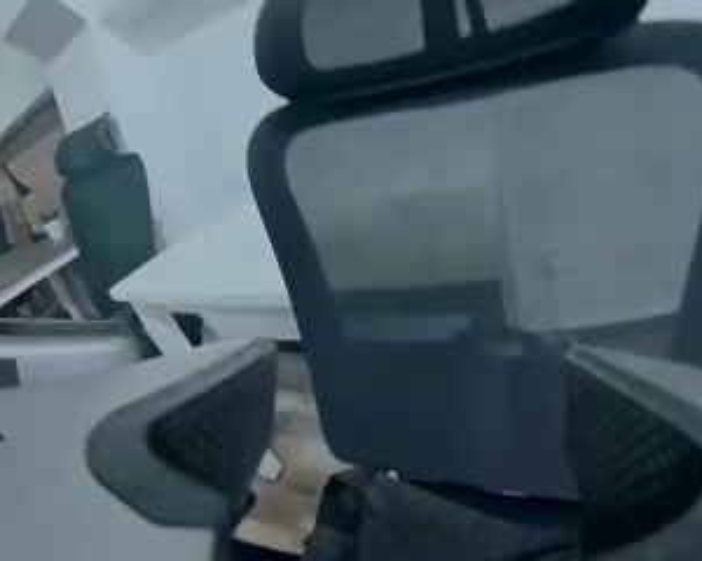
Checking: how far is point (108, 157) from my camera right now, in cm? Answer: 99.7 centimetres
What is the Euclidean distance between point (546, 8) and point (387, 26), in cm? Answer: 14.5 centimetres
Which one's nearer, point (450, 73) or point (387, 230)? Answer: Point (450, 73)
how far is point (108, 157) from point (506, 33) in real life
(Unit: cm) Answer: 120.8 centimetres
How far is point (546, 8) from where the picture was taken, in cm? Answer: 18.1 centimetres
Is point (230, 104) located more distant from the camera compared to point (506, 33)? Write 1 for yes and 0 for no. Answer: 1
